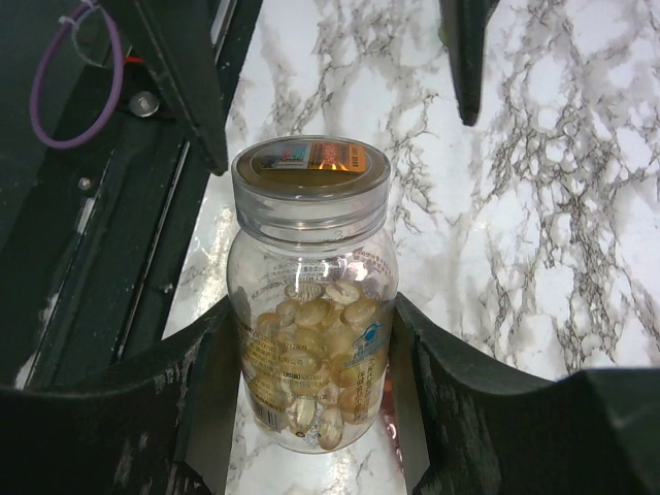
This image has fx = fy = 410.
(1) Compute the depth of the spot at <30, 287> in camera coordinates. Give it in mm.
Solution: 355
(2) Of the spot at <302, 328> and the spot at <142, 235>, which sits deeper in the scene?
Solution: spot at <142, 235>
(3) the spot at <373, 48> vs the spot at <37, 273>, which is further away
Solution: spot at <373, 48>
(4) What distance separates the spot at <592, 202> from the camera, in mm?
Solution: 433
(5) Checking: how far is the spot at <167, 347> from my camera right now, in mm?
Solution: 95
